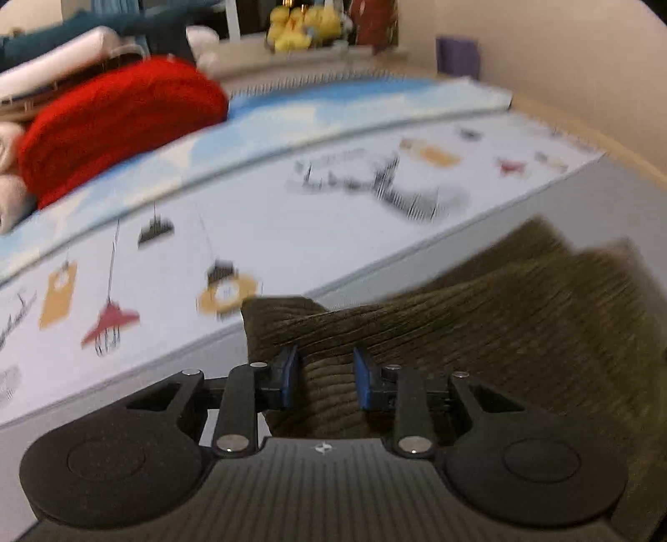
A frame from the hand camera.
- depth reading for pixel (79,253): 15 in.
- proximity winner pixel (369,45) vs pixel (389,200): Pixel (389,200).
- pixel (216,370) depth value: 9 in.
- 3D dist pixel (419,433) to pixel (216,370): 8 in.
- sensor-to-pixel (163,193) distance: 19 in.
- pixel (556,174) depth (from camera): 17 in.
